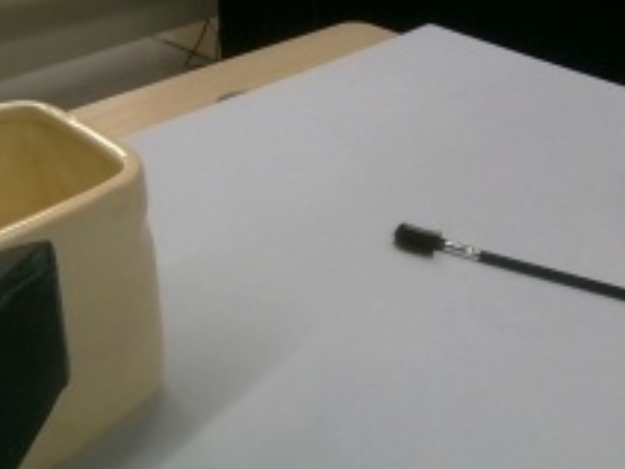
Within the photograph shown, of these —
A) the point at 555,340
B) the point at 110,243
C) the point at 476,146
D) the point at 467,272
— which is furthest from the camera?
the point at 476,146

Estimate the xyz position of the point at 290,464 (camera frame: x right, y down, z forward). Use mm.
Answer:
(-8, 88, 246)

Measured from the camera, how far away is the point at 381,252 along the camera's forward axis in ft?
1.17

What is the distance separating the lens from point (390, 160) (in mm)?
439

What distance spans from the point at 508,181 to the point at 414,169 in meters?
0.06

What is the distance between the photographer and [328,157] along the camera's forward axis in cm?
43.6

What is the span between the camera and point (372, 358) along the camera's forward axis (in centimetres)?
29.2

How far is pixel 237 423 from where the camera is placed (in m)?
0.26

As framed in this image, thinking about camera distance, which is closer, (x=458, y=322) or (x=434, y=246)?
(x=458, y=322)

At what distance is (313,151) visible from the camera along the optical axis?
1.451 feet

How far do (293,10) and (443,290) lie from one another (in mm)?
1326

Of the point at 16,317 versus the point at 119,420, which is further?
the point at 119,420

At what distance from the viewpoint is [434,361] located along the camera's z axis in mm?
294

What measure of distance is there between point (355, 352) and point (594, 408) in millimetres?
105

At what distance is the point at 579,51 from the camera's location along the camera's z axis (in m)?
1.12

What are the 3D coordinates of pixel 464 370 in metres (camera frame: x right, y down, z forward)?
(0.069, 0.061, 0.291)

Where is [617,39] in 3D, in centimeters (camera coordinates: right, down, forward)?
(50.7, -32.3, 105.6)

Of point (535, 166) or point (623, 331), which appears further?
point (535, 166)

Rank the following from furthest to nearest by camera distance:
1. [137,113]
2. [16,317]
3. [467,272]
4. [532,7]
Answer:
[532,7]
[137,113]
[467,272]
[16,317]

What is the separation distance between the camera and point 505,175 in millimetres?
431

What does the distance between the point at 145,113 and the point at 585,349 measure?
1.217 feet

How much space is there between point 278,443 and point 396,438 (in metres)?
0.05

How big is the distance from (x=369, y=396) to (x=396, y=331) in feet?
0.14
